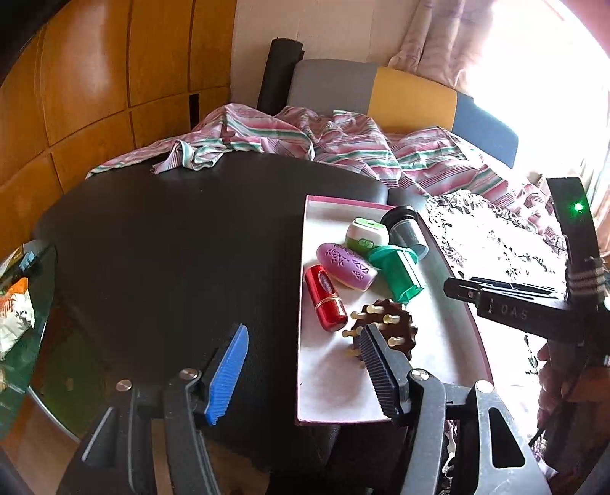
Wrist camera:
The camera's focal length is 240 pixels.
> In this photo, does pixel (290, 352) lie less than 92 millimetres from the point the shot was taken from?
no
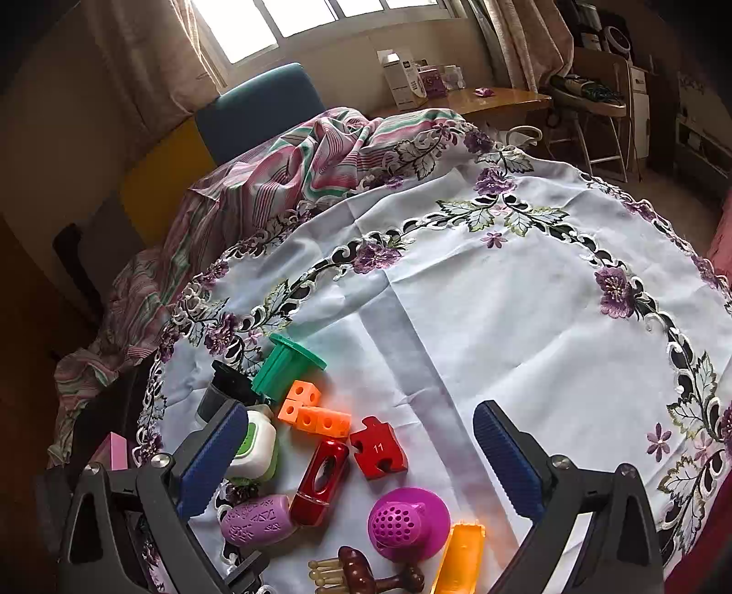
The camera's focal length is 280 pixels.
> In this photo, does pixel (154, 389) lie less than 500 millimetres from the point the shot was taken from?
yes
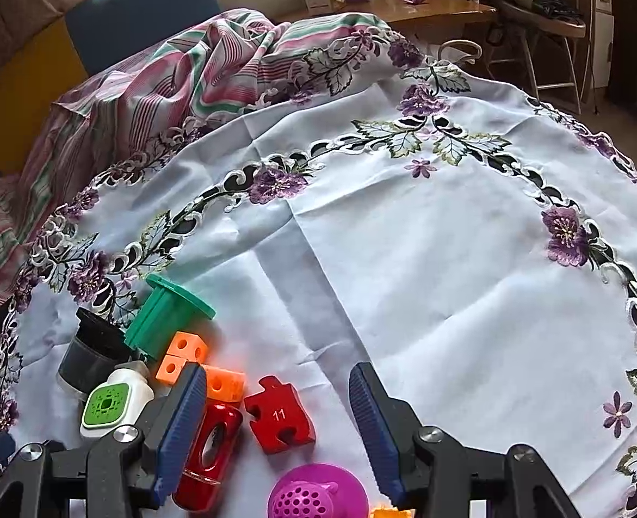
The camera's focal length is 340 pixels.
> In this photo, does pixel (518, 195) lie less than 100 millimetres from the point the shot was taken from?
no
